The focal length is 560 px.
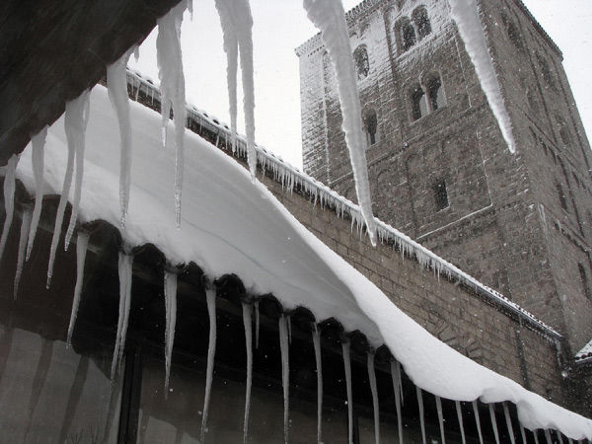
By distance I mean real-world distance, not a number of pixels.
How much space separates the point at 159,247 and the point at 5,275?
0.70m

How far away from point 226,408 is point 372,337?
0.87 meters

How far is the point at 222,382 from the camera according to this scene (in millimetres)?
3043

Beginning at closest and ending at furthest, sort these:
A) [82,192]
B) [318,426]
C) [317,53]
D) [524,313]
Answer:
[82,192], [318,426], [524,313], [317,53]

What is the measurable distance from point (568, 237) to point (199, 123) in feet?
43.9

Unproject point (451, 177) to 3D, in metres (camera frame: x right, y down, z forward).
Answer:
(4.66, -1.32, 16.83)

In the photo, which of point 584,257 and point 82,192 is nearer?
point 82,192

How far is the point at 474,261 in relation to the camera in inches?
588

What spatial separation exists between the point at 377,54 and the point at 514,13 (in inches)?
200

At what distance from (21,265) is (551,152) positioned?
1813 cm

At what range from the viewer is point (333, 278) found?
3115 millimetres

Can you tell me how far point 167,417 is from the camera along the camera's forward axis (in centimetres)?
278

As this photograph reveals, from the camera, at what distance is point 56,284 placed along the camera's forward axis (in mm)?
2520

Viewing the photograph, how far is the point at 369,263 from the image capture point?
22.6 feet

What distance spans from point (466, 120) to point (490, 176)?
239cm

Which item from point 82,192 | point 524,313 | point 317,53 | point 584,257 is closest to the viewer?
point 82,192

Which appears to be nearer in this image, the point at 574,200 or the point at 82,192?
the point at 82,192

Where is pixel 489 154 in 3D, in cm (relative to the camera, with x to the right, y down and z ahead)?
(549, -193, 1600)

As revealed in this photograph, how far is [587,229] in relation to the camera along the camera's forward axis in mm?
17406

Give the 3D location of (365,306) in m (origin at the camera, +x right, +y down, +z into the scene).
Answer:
(0.38, 0.47, 3.09)

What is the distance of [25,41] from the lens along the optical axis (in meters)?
1.34

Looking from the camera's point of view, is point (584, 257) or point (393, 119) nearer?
point (584, 257)

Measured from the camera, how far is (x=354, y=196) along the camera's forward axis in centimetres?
1816
